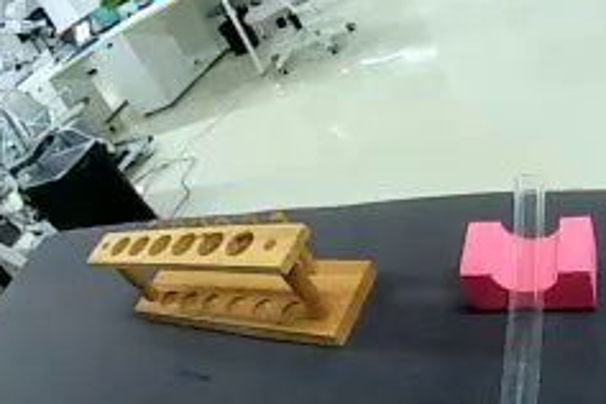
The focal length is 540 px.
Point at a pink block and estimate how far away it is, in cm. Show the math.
Pixel: (563, 259)
Opposite edges: (461, 266), (596, 262)
Size in the image = sqrt((596 - 461)**2 + (266 - 262)**2) = 135 px
Actual size ~ 8.1 cm
Depth = focal length * actual size / size in the image = 540 * 8.1 / 135 = 32.4 cm
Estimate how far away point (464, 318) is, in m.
0.345
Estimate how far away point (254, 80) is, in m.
3.198
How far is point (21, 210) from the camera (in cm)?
259.2
